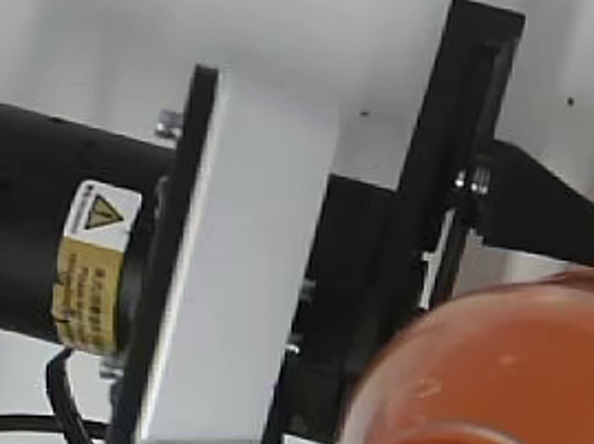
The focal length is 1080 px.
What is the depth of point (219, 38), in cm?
41.6
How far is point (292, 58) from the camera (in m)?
0.408
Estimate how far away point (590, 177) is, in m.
0.381
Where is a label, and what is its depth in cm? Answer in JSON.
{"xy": [102, 213], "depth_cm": 30.4}
